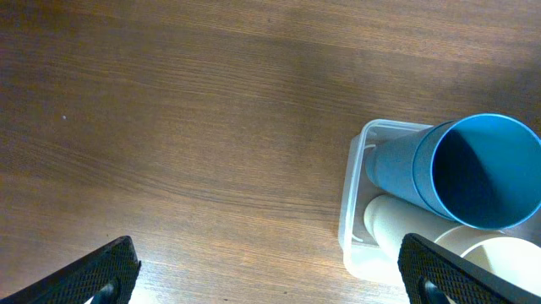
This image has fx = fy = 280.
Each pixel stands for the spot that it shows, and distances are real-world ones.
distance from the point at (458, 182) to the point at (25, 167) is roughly 0.608 meters
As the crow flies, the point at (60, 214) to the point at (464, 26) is 0.693 meters.
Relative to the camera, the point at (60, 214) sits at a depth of 0.426 meters.
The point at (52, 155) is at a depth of 0.431 meters.
